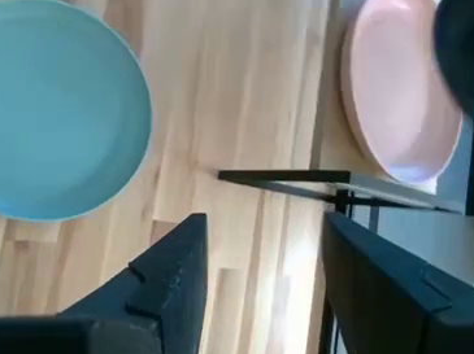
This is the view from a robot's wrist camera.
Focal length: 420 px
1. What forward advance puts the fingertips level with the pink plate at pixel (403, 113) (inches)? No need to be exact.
13 inches in the pointing direction.
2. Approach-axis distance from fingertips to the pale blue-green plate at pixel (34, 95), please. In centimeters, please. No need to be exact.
Estimated 26 centimeters.
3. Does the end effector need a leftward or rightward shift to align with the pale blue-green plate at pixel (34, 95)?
Should be left.
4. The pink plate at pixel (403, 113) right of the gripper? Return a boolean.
True
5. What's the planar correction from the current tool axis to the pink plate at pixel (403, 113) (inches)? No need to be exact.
Move 7 inches right and 2 inches down.
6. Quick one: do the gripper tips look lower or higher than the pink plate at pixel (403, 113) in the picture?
In the picture, the gripper tips appear lower than the pink plate at pixel (403, 113).
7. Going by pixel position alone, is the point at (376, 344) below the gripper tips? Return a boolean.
True.
